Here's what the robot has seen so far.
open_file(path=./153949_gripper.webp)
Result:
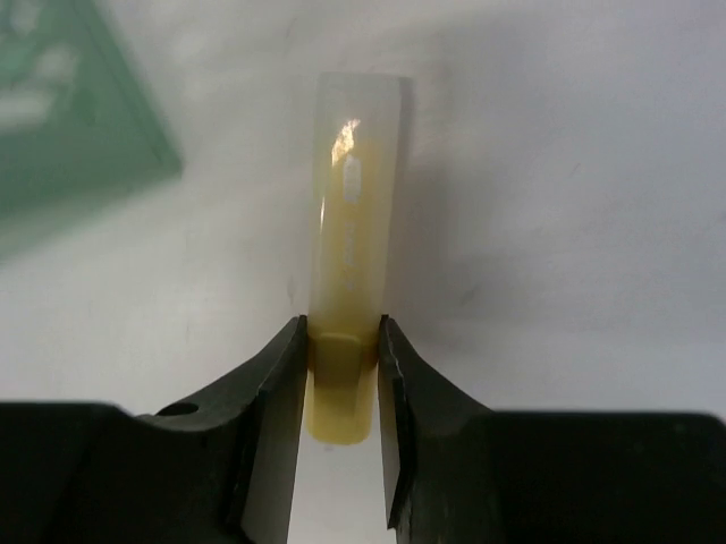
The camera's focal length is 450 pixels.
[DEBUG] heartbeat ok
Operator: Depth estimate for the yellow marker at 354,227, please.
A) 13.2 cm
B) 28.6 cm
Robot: A
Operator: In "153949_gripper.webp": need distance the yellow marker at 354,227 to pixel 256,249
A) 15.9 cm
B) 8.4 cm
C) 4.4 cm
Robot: C
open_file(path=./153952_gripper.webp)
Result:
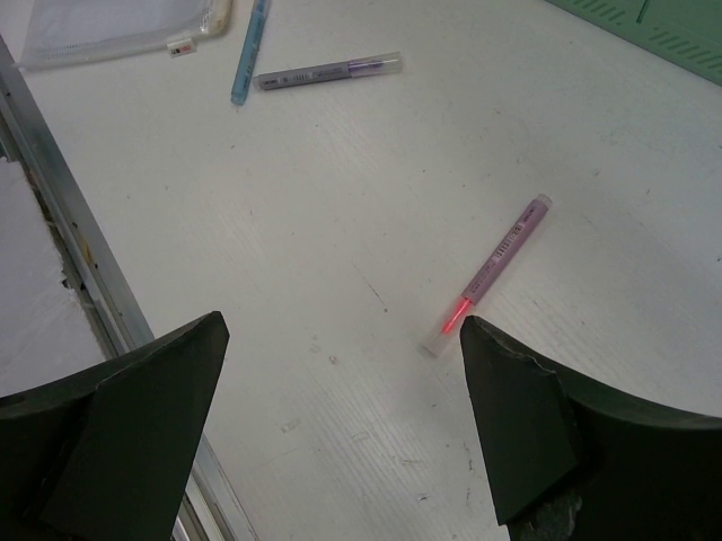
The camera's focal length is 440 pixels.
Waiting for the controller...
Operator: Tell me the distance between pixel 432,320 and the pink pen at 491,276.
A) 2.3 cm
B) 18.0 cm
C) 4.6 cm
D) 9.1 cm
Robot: C
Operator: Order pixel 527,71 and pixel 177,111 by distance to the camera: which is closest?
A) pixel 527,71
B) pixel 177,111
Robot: A
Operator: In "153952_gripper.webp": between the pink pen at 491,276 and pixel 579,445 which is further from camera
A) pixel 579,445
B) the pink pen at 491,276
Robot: B
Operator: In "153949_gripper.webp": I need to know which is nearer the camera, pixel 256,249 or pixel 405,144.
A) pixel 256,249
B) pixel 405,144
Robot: B
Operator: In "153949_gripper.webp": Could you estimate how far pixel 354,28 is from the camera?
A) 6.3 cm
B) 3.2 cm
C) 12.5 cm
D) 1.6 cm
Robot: C
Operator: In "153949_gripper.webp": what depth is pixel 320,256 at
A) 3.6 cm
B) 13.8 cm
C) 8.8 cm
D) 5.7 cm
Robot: B
